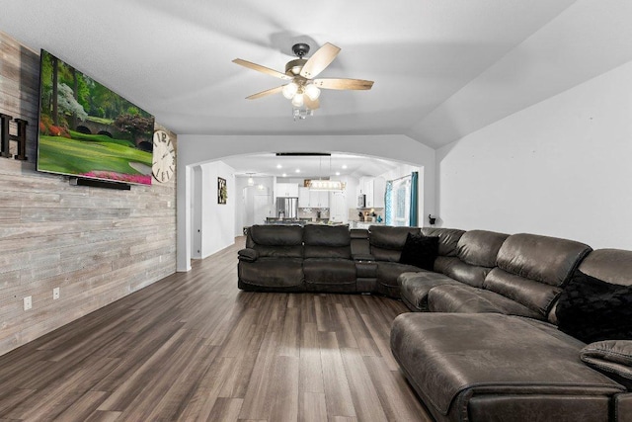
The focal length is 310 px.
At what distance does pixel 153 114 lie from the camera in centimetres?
482

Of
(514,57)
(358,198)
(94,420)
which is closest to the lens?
(94,420)

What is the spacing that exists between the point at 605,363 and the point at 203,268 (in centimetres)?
604

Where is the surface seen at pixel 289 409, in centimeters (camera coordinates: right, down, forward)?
(-16, 121, 191)

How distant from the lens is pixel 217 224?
8766 millimetres

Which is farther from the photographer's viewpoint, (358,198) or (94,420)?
(358,198)

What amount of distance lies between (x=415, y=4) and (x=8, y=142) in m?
3.39

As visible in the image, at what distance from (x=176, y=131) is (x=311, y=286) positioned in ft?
12.6

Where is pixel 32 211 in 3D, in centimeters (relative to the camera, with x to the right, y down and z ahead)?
(-257, 0, 283)

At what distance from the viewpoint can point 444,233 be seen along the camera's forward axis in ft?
14.8

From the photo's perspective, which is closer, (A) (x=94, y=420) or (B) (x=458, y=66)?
(A) (x=94, y=420)

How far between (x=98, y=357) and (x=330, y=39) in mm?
3248

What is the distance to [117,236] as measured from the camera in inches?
160

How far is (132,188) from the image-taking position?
450 centimetres

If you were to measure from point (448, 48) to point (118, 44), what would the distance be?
2.96 meters

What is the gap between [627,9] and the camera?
2035 millimetres

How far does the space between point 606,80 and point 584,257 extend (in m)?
1.51

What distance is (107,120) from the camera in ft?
11.9

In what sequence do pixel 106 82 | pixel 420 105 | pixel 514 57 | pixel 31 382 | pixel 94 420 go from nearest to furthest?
pixel 94 420 < pixel 31 382 < pixel 514 57 < pixel 106 82 < pixel 420 105

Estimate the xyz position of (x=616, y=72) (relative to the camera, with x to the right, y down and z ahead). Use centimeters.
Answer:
(242, -111, 251)

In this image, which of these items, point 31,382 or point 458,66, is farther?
point 458,66

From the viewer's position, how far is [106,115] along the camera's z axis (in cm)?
360

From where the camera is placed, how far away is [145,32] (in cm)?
257
